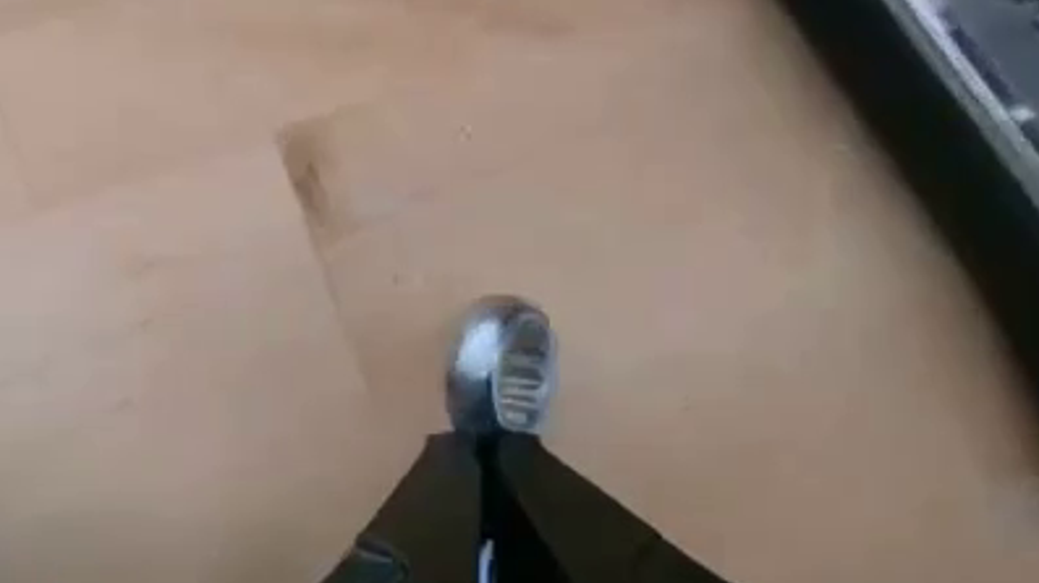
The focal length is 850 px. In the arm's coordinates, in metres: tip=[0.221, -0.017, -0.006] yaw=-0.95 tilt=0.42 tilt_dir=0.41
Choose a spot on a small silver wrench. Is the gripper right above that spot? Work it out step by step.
Small silver wrench: pixel (498, 367)
Going straight down, the gripper lands at: (467, 468)
Gap right in the picture ≈ 0.003 m
Gap up in the picture ≈ 0.013 m
Picture right, in the arm's axes = (cos(yaw), sin(yaw)) = (cos(-0.95), sin(-0.95)) = (0.582, -0.813)
Picture up, in the arm's axes = (-sin(yaw), cos(yaw)) = (0.813, 0.582)
Move = gap right * picture right + gap up * picture up = 0.003 * (0.582, -0.813) + 0.013 * (0.813, 0.582) = (0.012, 0.005) m
Target = tip + move = (0.221, -0.017) + (0.012, 0.005) = (0.233, -0.012) m
Length of the move = sqrt(0.012^2 + 0.005^2) = 0.013 m
Lined up (within 0.02 m)? 0.013 < 0.02, so yes
